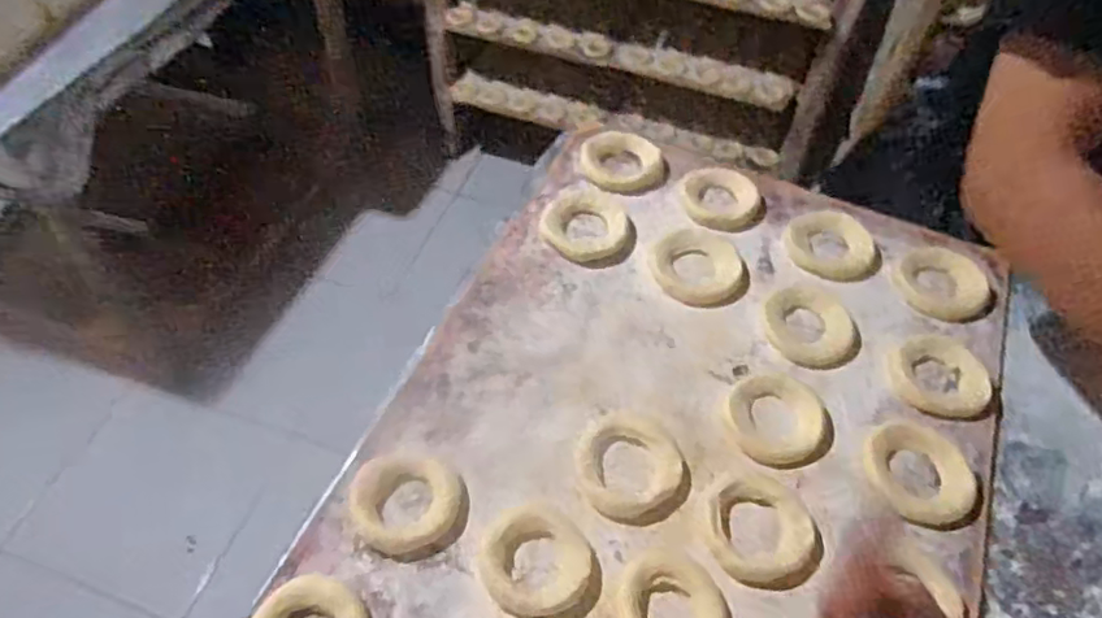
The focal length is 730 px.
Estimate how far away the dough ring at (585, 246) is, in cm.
67.6
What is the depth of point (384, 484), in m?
0.507
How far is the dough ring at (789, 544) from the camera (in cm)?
50.8
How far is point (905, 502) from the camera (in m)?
0.530
